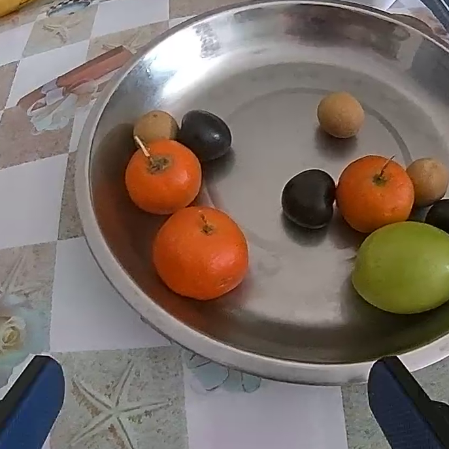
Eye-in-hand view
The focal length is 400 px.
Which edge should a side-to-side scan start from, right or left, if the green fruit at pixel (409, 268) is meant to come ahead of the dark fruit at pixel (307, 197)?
Right

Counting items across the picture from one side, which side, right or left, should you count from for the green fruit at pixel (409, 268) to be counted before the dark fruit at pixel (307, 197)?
Right

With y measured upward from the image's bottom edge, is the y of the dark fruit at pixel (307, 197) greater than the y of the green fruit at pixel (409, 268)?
Yes

